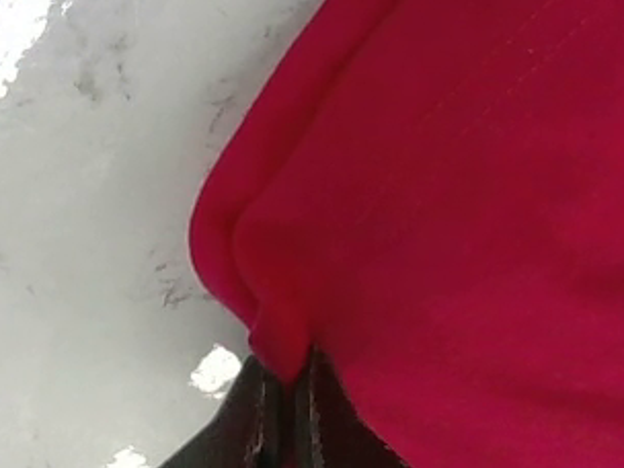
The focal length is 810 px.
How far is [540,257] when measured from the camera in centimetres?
14.0

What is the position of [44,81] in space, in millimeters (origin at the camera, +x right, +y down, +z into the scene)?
(-42, -24, 126)

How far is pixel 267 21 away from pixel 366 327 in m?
0.056

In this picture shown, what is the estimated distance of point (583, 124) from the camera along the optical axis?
0.131 meters

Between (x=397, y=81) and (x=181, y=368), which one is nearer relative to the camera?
(x=397, y=81)

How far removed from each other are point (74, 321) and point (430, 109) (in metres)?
0.073

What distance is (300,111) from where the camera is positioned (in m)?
0.130

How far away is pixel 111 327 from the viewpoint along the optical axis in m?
0.146

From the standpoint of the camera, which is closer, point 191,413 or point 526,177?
point 526,177

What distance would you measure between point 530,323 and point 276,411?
0.054 meters

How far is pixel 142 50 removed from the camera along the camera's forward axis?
12.5cm

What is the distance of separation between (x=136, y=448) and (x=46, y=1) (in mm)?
86

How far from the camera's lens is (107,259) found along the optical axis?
0.140 m

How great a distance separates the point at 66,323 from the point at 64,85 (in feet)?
0.144

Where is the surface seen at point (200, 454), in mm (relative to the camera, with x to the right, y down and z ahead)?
(-14, 27, 96)

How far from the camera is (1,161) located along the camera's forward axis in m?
0.132

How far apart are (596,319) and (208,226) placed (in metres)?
0.072

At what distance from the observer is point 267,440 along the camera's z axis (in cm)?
10.4

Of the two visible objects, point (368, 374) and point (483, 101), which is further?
point (368, 374)

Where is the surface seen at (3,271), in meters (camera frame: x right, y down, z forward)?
(-0.054, 0.007, 0.140)

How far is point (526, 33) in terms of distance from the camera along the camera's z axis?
12.5 centimetres
